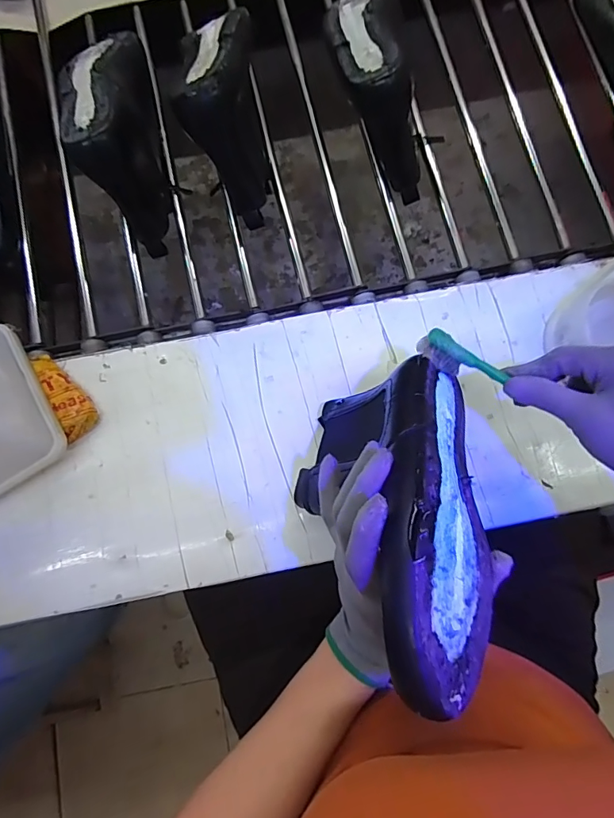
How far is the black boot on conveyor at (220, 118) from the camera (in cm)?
45.7
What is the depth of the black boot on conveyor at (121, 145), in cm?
47.9
